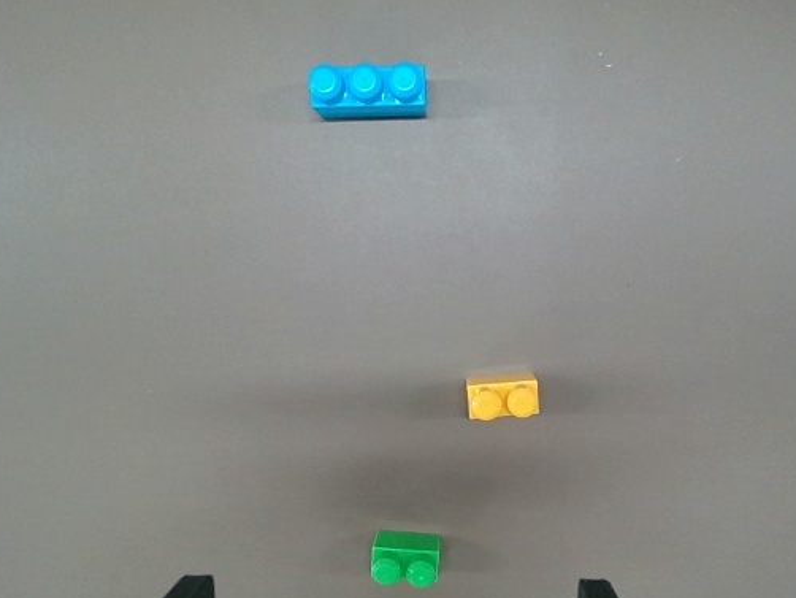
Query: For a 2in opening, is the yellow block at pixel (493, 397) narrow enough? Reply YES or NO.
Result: YES
